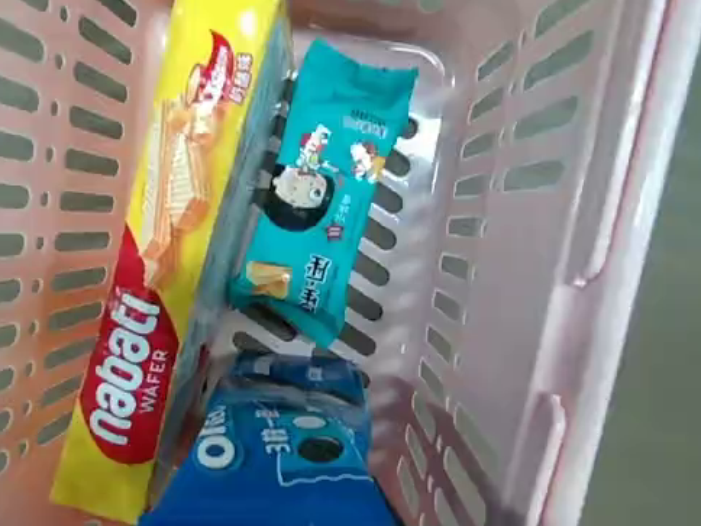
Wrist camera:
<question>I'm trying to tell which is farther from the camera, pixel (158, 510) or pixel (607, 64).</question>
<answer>pixel (607, 64)</answer>
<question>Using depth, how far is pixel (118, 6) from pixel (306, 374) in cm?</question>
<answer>approx. 17.4 cm</answer>
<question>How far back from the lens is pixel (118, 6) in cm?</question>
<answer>approx. 23.7 cm</answer>
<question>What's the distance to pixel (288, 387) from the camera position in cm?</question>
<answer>approx. 21.3 cm</answer>
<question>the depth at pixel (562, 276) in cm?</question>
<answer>approx. 14.3 cm</answer>
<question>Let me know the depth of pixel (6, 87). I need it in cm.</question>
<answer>approx. 17.6 cm</answer>
